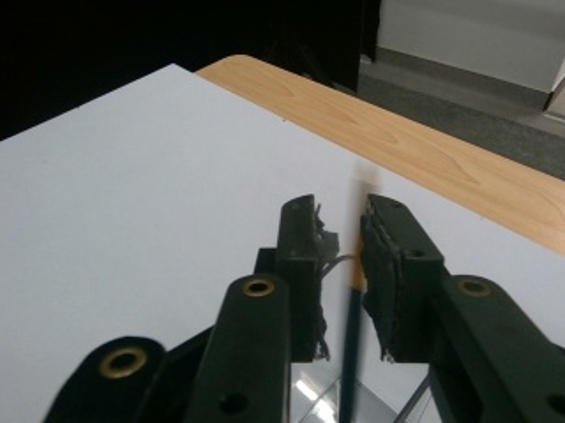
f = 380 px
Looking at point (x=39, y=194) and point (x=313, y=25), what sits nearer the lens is point (x=39, y=194).
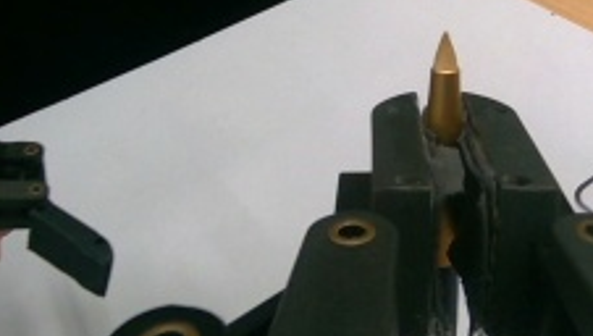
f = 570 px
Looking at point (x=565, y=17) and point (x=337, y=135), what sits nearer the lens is point (x=337, y=135).
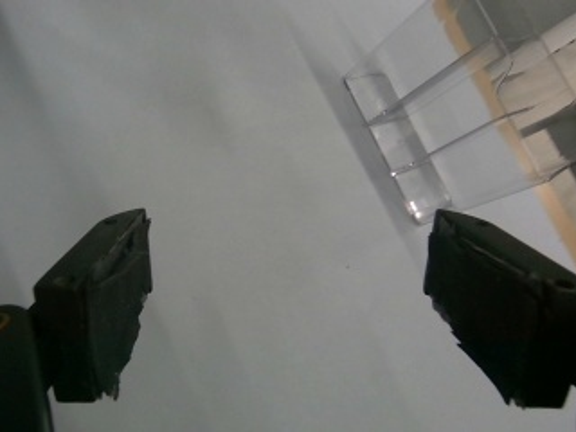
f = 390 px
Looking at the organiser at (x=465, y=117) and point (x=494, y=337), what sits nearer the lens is point (x=494, y=337).
